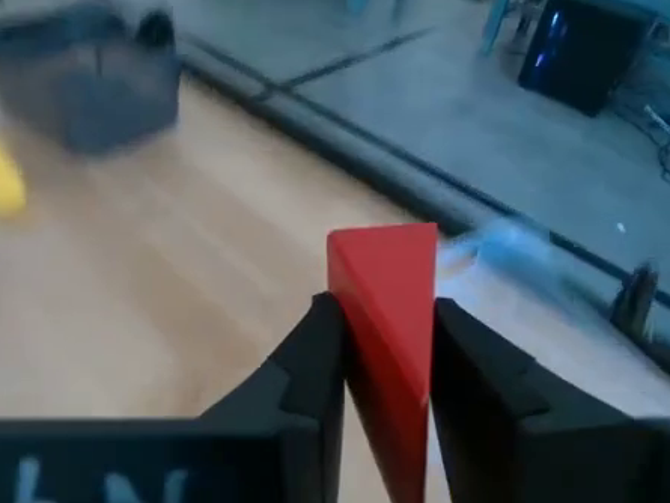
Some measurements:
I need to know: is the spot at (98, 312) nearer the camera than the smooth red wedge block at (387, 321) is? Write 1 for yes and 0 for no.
0
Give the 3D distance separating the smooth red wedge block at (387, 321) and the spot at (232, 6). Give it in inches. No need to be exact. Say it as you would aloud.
One hundred twenty-nine inches
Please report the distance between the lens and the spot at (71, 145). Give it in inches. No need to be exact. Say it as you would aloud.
Eighteen inches
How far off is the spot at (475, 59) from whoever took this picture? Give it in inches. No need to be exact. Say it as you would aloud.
One hundred fourteen inches
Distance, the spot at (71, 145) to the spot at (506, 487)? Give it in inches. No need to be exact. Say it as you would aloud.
Nineteen inches
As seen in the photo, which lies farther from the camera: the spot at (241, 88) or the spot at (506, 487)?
The spot at (241, 88)
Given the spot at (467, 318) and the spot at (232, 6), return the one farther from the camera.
The spot at (232, 6)
